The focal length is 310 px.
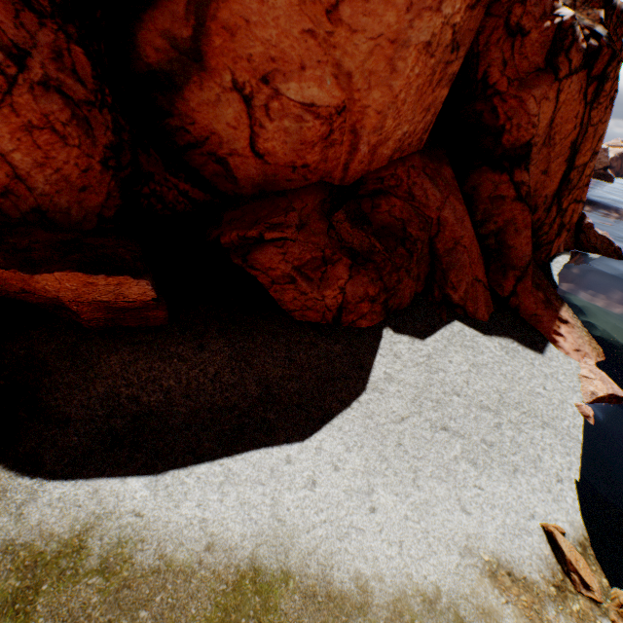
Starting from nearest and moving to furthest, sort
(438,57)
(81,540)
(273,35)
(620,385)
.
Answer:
(81,540)
(273,35)
(438,57)
(620,385)

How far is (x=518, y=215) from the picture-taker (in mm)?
16500

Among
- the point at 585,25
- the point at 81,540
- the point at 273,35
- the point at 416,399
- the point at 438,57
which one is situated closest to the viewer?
the point at 81,540

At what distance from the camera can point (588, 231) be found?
30328 mm

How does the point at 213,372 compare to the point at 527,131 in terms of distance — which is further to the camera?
the point at 527,131

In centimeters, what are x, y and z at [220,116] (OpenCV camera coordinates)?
(-344, -739, 1179)

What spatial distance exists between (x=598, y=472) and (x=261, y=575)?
468 inches

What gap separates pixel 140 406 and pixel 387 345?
7637mm

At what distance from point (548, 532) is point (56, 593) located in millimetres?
11162

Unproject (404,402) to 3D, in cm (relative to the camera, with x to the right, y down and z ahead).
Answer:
(287, 281, 963)

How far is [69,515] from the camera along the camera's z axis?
6023mm

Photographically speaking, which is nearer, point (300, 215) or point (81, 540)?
point (81, 540)

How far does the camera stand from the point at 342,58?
10859 millimetres

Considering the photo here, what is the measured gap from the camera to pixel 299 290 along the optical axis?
34.1ft

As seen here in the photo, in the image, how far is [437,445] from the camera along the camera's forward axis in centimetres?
904

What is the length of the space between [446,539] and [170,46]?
17.0 meters

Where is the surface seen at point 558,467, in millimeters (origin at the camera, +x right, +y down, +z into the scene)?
(8207, 5196, 10359)

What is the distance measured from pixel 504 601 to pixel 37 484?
10.0 meters

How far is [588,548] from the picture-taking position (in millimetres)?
8688

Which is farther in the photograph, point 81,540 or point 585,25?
point 585,25

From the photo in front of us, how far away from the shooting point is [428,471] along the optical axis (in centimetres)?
843

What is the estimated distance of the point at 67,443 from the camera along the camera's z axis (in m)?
6.80

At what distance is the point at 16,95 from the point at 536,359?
66.8 feet
